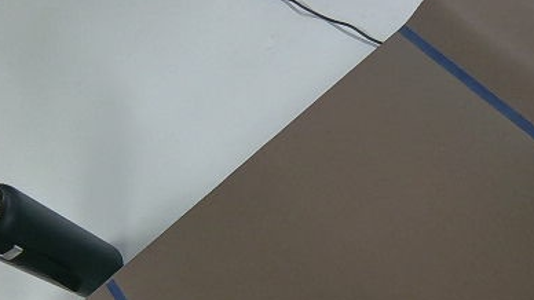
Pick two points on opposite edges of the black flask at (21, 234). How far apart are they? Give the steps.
True span ≈ 6.7 cm
Edges: (7, 262), (38, 202)
Span in pixels = √((38 - 7)² + (262 - 202)²) = 68 px
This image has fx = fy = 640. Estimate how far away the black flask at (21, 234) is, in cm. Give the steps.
Distance from the camera = focal length × true span / span in pixels = 640 × 6.7 / 68 = 63.1 cm
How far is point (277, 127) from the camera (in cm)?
80.2
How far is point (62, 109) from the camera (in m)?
0.91
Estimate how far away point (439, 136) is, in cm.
61.7
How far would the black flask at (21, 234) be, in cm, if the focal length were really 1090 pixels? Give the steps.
Distance from the camera = focal length × true span / span in pixels = 1090 × 6.7 / 68 = 107.4 cm
